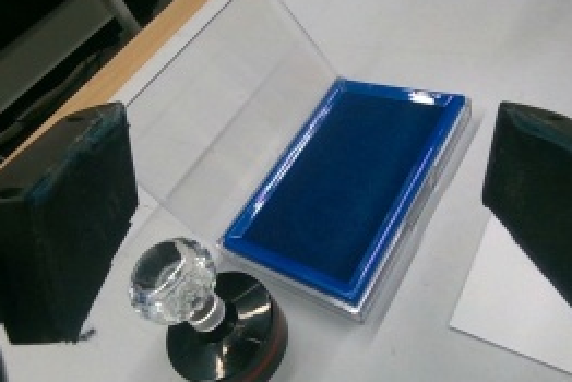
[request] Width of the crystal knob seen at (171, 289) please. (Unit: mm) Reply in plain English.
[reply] A grasp on the crystal knob seen at (171, 289) requires a jaw opening of about 31 millimetres.
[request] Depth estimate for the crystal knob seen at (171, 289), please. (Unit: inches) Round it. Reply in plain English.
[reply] The crystal knob seen at (171, 289) sits 7 inches from the camera.
